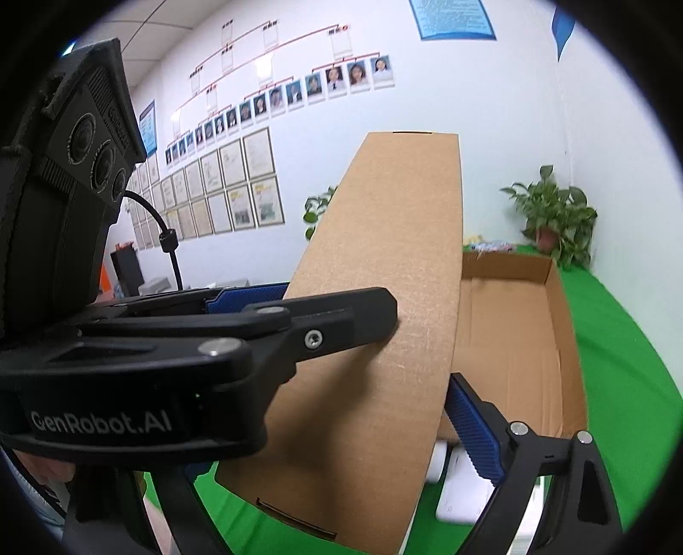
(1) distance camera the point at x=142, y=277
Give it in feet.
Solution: 8.8
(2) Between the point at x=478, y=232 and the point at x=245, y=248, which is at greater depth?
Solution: point at x=245, y=248
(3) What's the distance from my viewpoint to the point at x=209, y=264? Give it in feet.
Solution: 7.2
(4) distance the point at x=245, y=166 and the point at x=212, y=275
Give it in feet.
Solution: 3.6
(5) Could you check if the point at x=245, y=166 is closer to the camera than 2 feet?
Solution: no
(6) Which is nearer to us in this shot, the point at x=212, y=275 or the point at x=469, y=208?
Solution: point at x=469, y=208
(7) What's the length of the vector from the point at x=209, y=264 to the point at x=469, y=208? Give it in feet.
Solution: 7.0
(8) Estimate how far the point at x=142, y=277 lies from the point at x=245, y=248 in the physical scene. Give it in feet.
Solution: 6.6
